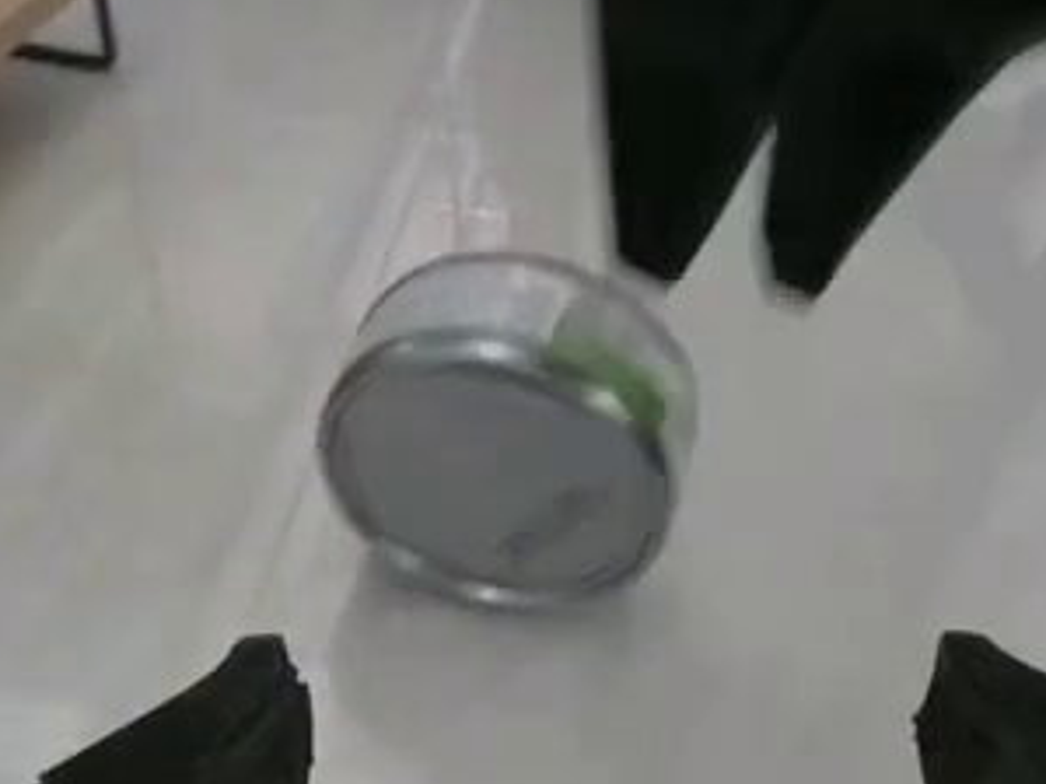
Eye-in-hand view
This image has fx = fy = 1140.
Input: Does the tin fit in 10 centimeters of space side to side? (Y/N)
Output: Y
